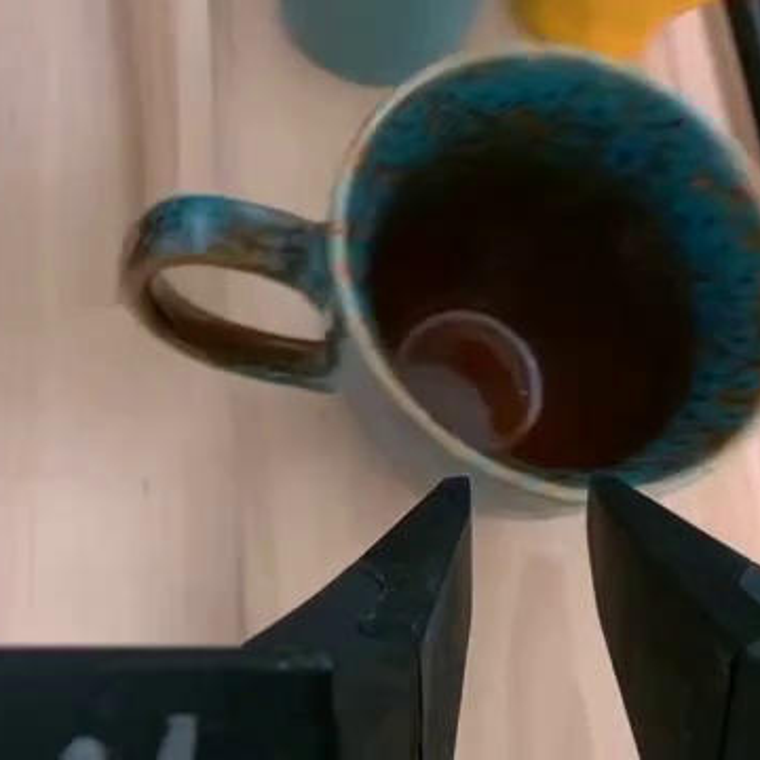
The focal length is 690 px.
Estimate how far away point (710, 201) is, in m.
0.16
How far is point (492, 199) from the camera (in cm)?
18.7
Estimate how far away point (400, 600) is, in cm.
6.5
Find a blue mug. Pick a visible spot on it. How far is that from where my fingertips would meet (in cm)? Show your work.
Where the fingertips would meet: pixel (537, 500), depth ≈ 10.9 cm
Blue mug: pixel (372, 41), depth ≈ 25.0 cm
Ahead = object depth − fingertip depth = 25.0 − 10.9 = 14.1 cm
Right of the fingertips ≈ -4.7 cm
Down from the fingertips ≈ -14.4 cm
Total distance = √(ahead² + right² + down²) = √(14.1² + (-4.7)² + (-14.4)²) = 20.7 cm
